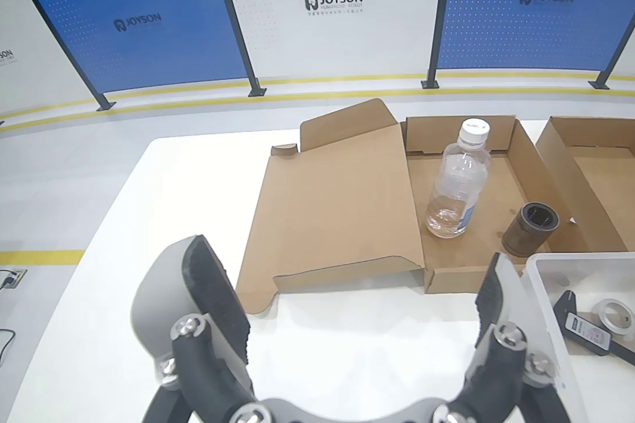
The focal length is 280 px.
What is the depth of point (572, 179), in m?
0.440
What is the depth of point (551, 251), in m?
0.415
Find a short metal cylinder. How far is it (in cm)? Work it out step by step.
Pixel: (536, 220)
Edge pixels: (515, 216), (543, 242)
Size in pixels = √((543 - 515)² + (242 - 216)²) = 38 px
True size ≈ 5.0 cm
Distance = focal length · true size / size in pixels = 280 · 5.0 / 38 = 36.8 cm
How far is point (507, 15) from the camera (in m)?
1.892
